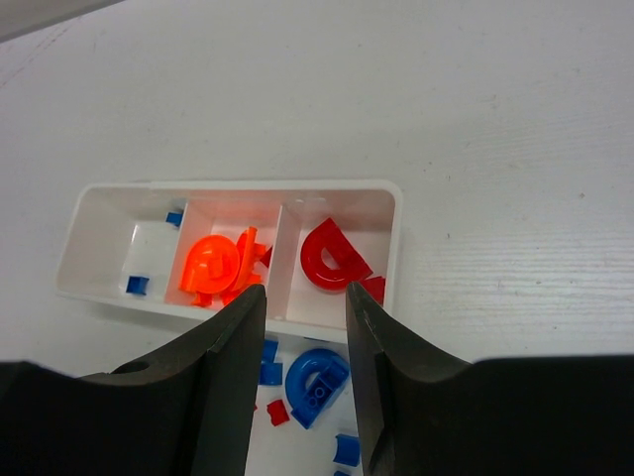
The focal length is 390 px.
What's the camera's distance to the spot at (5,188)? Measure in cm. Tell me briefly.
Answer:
Roughly 48.9 centimetres.
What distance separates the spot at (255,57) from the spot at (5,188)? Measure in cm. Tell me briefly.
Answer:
About 36.5 centimetres apart.
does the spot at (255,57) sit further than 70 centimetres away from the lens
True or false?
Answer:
False
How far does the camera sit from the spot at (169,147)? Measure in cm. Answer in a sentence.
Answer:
The camera is 40.4 centimetres from the spot at (169,147).
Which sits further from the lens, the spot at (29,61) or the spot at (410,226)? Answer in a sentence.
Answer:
The spot at (29,61) is further.
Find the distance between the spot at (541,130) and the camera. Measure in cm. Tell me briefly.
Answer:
Estimated at 27.4 centimetres.
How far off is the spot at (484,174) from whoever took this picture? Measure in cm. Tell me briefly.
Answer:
Depth: 28.0 centimetres.
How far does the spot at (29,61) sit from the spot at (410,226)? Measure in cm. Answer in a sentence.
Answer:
The distance is about 61.2 centimetres.
